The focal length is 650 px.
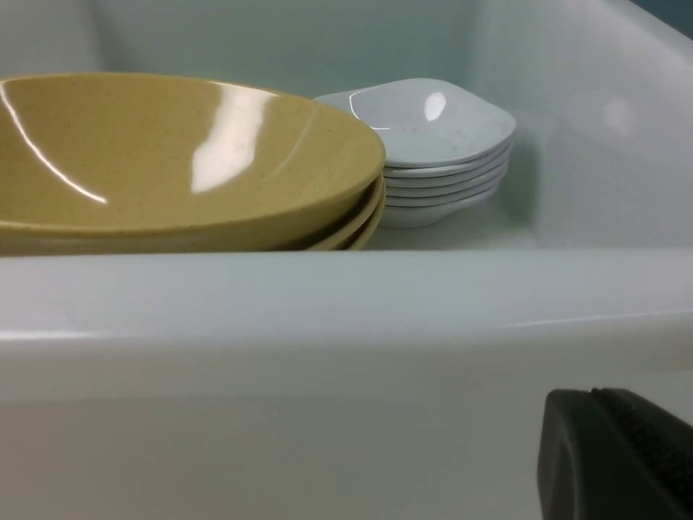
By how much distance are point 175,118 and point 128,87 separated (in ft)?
0.104

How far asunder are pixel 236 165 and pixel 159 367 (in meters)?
0.229

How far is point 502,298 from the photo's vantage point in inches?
5.42

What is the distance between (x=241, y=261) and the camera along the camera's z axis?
0.147 m

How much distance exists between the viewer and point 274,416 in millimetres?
149

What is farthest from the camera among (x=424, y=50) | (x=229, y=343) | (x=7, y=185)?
(x=424, y=50)

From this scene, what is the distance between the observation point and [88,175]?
348 millimetres

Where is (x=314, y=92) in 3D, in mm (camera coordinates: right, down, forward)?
(-30, -155, 605)

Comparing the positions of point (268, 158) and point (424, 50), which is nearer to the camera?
point (268, 158)

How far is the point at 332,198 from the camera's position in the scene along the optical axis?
0.225 meters

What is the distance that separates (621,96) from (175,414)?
0.258 meters

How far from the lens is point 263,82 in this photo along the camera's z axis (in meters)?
0.598

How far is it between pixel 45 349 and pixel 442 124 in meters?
0.349

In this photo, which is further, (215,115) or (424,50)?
(424,50)

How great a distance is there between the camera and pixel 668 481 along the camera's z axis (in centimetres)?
8.6

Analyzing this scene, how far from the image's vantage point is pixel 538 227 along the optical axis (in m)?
0.402

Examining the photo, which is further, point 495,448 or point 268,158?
point 268,158

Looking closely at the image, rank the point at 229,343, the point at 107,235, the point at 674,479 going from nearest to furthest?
the point at 674,479 → the point at 229,343 → the point at 107,235

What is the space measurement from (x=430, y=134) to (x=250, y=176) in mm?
147

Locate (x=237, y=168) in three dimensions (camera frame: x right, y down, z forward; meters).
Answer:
(-0.059, -0.049, 0.351)

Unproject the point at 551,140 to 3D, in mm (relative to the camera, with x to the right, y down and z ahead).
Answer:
(122, -71, 388)

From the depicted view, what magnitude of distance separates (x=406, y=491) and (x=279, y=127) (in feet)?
0.736

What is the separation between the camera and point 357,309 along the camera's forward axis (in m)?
0.135
